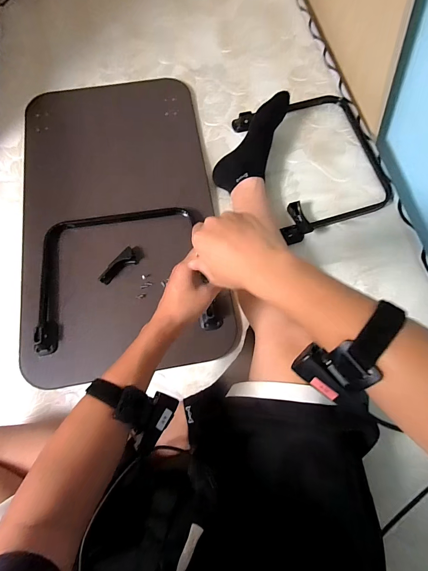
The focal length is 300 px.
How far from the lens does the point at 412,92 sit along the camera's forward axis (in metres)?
0.606

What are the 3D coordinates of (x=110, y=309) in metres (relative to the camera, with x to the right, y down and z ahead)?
(-0.197, 0.046, 0.564)

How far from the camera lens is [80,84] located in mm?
762

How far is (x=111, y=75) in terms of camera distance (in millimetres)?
776

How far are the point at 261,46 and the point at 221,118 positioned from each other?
0.245m

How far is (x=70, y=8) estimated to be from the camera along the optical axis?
2.809ft

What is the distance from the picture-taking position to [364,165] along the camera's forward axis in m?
0.632

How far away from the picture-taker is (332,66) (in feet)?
2.366

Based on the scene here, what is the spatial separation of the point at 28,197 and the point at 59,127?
0.630 ft

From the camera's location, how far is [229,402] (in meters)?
0.453

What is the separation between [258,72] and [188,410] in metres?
0.787

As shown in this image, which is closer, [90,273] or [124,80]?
[90,273]

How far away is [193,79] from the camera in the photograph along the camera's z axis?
0.751 m

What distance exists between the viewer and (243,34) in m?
0.798

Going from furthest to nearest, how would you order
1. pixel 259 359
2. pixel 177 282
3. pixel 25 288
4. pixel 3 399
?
pixel 25 288 → pixel 3 399 → pixel 259 359 → pixel 177 282

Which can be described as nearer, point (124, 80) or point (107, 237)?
point (107, 237)

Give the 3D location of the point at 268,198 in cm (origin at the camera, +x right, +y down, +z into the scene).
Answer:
(11.2, -18.1, 61.6)

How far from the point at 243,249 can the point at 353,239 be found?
0.404 m

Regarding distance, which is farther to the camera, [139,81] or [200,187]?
[139,81]

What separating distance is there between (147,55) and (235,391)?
2.913ft

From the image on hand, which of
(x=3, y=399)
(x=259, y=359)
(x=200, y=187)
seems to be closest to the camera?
(x=259, y=359)

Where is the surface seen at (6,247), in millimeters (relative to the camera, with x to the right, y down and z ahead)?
(-425, -77, 608)

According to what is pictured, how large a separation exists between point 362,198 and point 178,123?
0.452 meters
